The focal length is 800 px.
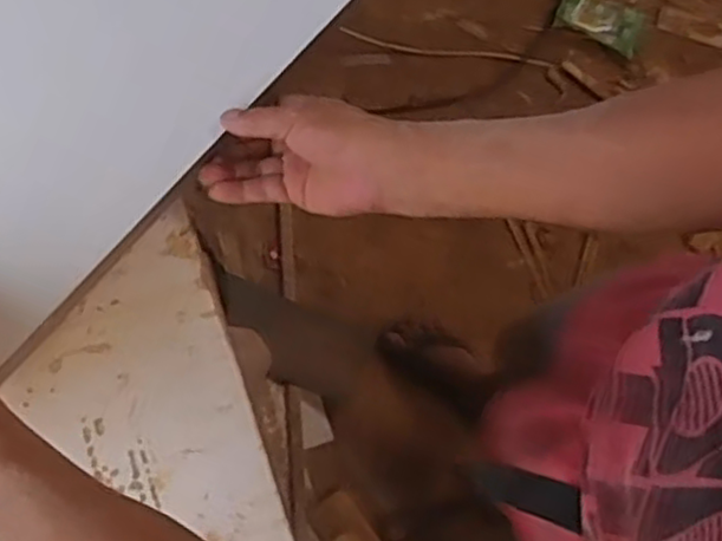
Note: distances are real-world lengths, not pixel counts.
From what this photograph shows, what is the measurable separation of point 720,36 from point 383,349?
35.27 inches

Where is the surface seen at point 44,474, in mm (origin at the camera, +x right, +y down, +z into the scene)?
(-142, 91, 350)

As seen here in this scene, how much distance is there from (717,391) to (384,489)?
38.53 inches

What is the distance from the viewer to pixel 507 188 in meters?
0.465

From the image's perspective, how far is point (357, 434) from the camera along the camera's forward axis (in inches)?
50.35

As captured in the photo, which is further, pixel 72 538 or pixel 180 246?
pixel 180 246

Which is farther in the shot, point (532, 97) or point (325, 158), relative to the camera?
point (532, 97)

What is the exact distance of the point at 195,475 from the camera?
0.512 meters

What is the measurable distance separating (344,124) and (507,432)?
277mm

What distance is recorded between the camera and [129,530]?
33.8 cm

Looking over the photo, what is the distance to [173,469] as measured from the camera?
511 millimetres

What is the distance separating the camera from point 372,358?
130.2 cm

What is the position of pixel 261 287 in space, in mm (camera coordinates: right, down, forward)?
(-166, 28, 1314)

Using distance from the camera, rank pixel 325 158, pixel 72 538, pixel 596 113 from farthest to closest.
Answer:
pixel 325 158 → pixel 596 113 → pixel 72 538

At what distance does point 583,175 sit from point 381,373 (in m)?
0.884

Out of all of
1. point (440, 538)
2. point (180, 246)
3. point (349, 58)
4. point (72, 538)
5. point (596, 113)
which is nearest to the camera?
point (72, 538)

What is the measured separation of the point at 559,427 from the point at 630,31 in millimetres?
1187

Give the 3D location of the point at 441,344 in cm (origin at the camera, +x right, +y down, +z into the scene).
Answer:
(12.6, 11.8, 131.4)

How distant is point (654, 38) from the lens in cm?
153.8

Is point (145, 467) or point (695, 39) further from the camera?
point (695, 39)

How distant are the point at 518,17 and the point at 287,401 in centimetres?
87.4

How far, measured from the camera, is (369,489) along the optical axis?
126.5cm

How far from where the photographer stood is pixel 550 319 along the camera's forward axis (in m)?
0.758
